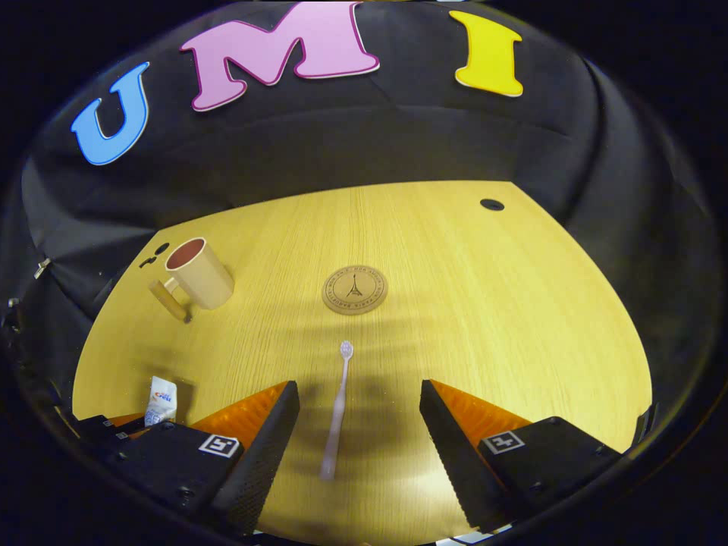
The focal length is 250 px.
Which of the coaster at pixel [354, 289] or the toothbrush at pixel [337, 406] is the shorter distance from the camera?
A) the coaster
B) the toothbrush
Answer: B
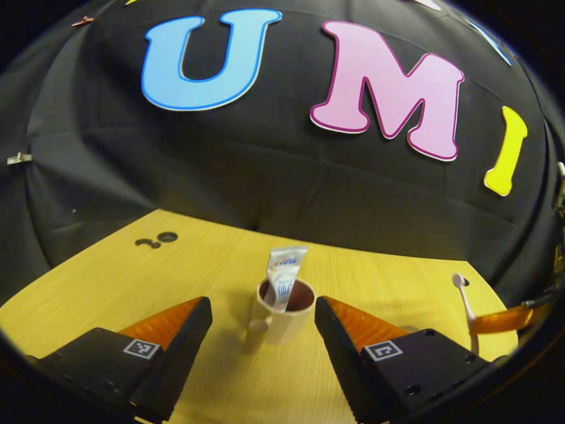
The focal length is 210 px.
Which of the spot at [402, 285] or the toothpaste tube at pixel [284, 275] is the shorter distance from the camera?
A) the toothpaste tube at pixel [284, 275]
B) the spot at [402, 285]
Answer: A
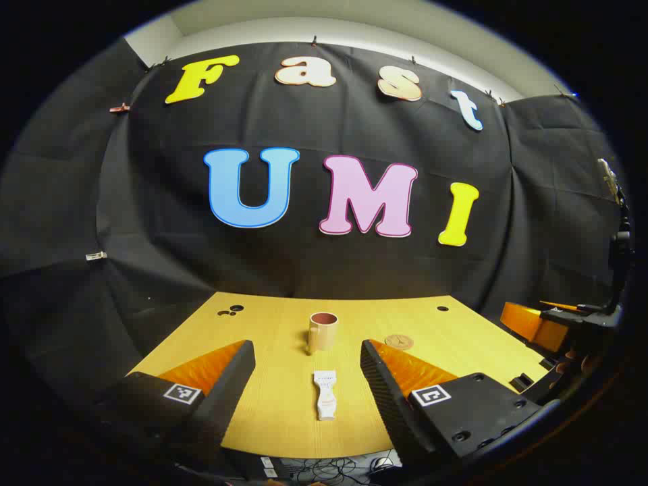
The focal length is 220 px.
Which of the cup at pixel [323, 331] or the toothpaste at pixel [325, 395] is the shorter distance from the camera?
A) the toothpaste
B) the cup
Answer: A
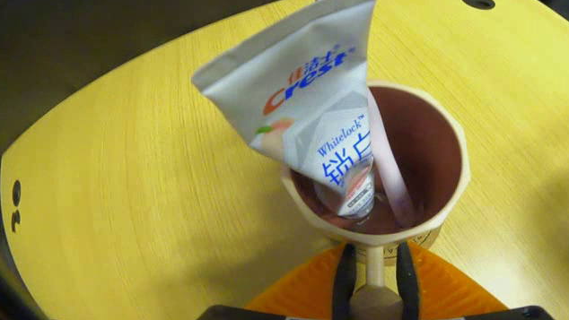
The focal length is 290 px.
Which of the white toothpaste tube at pixel [303, 91] or the yellow wooden desktop at pixel [146, 175] is the shorter distance from the camera?
A) the white toothpaste tube
B) the yellow wooden desktop
Answer: A
